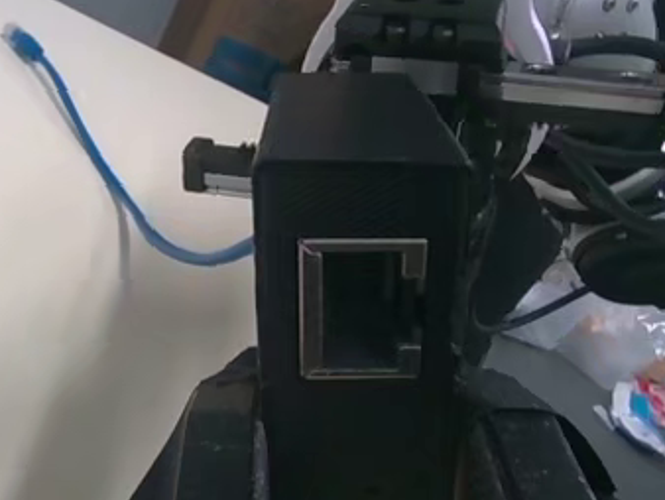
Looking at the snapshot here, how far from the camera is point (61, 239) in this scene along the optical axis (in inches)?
13.02

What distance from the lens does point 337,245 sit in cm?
7.9

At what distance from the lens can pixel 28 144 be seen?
0.385 m

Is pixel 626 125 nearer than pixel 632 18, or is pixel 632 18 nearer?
pixel 626 125

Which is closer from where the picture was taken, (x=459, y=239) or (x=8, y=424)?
(x=459, y=239)

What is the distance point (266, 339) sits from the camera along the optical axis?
0.080m

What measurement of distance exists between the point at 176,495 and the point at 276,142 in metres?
0.038

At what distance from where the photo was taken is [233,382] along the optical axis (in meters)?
0.082

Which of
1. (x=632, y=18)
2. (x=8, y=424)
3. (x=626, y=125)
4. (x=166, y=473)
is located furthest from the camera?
(x=632, y=18)

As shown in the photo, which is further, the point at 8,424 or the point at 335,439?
the point at 8,424

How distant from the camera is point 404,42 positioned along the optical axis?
166mm

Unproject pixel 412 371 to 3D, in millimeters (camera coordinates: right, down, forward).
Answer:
(8, 12, 80)

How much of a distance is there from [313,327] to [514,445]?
0.023 meters

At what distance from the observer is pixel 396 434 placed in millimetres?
80

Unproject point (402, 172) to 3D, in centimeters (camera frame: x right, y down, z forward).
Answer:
(0.7, -0.7, 7.7)

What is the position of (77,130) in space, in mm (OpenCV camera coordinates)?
(-141, -66, 426)

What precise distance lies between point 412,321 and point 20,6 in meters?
0.553

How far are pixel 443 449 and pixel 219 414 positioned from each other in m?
0.023

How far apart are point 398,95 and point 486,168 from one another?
7.7 centimetres

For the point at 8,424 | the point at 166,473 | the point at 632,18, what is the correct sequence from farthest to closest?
the point at 632,18 > the point at 8,424 > the point at 166,473

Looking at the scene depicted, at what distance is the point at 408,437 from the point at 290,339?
0.016m

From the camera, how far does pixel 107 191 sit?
1.263 ft

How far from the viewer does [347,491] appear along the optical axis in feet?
0.268
